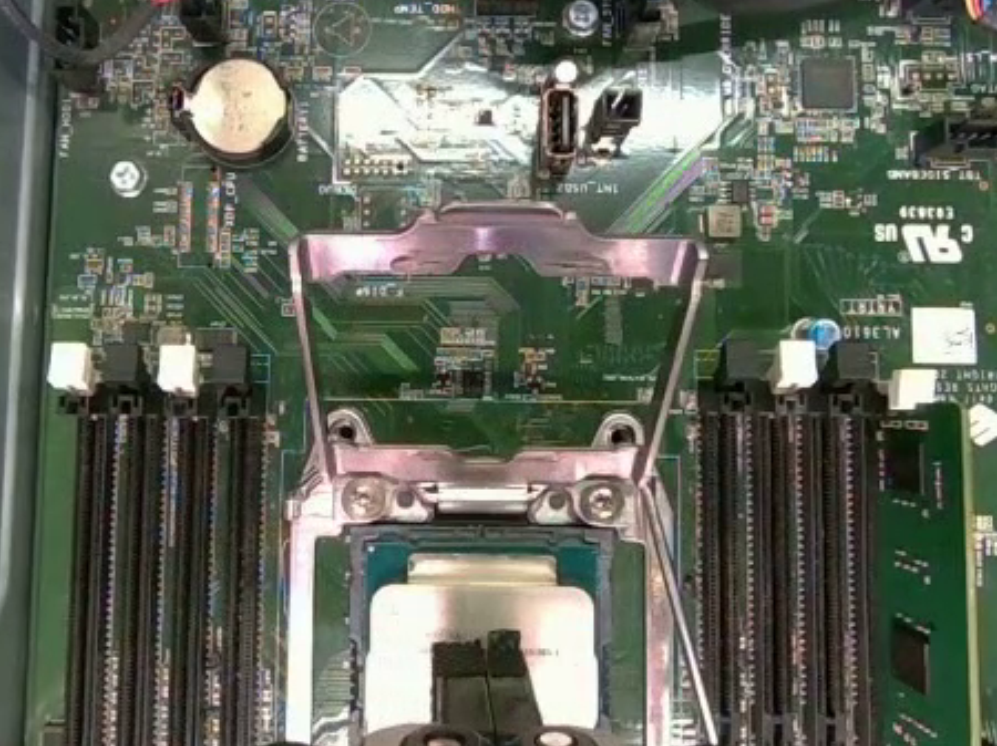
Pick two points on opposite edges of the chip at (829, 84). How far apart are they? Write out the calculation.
Physical size ≈ 1.2 cm
Endpoints: (800, 84), (856, 84)
Apparent size = 856 - 800 = 56 px
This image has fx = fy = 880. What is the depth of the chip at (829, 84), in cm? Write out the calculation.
Distance from the camera = focal length × physical size / apparent size = 880 × 1.2 / 56 = 18.9 cm
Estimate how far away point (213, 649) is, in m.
0.174
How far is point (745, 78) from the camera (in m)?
0.184
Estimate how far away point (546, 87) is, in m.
0.177
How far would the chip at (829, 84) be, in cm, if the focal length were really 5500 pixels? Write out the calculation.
Distance from the camera = focal length × physical size / apparent size = 5500 × 1.2 / 56 = 117.9 cm
